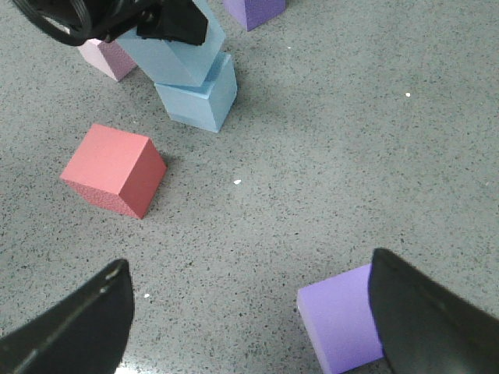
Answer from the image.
<question>Suppose someone exchanges the positions of the purple cube at <252, 13> and the block at <117, 167>; where would the purple cube at <252, 13> sit relative to the block at <117, 167> in the photo, right or left?</question>
<answer>left</answer>
<question>Which side edge, left or right, would the block at <117, 167> leave the frame through if it took the shortest horizontal path out?</question>
<answer>left</answer>
